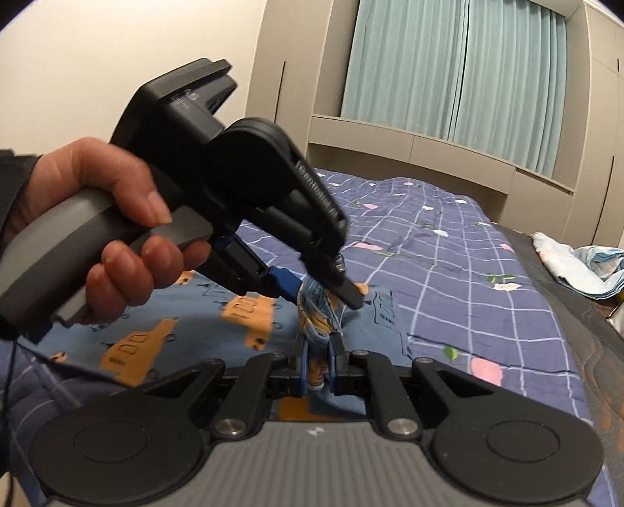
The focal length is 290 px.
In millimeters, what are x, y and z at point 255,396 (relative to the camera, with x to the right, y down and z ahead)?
(-14, 36, 66)

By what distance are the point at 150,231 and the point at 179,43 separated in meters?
1.842

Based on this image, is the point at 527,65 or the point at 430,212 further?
the point at 527,65

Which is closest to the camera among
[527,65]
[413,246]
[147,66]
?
[413,246]

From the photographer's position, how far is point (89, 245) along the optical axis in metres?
0.097

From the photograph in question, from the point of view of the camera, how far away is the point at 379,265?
15.84 inches

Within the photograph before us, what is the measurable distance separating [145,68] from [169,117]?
165.0 centimetres

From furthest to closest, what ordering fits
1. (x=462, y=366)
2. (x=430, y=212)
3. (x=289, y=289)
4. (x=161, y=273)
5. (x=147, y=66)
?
(x=147, y=66) > (x=430, y=212) > (x=462, y=366) > (x=289, y=289) > (x=161, y=273)

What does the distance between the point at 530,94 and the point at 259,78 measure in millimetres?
2123

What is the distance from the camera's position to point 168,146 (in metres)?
0.125

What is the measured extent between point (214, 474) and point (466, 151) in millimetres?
1938

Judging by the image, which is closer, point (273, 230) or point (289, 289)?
point (273, 230)

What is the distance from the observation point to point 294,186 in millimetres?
139

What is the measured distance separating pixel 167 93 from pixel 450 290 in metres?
0.391

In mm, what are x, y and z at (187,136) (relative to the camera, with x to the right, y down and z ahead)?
(-59, -56, 123)

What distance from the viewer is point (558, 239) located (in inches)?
56.37

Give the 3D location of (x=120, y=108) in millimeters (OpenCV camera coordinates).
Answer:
(-996, -773, 1151)

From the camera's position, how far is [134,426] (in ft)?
0.152

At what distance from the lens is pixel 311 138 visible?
1.956 m

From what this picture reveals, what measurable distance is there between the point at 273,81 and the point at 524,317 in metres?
2.166

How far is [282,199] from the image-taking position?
145 millimetres

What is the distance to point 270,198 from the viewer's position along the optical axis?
0.145 m
